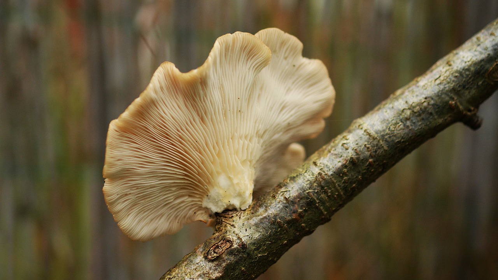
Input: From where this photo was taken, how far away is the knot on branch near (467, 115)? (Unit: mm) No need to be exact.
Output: ~101mm
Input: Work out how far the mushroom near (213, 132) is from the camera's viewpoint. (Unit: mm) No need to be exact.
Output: ~90mm
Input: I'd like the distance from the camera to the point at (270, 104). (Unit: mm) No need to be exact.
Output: ~102mm
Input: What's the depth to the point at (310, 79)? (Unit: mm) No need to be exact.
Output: ~108mm
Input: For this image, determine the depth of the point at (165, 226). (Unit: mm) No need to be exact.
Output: ~105mm
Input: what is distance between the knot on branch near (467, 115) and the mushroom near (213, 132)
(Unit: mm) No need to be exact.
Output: ~76mm
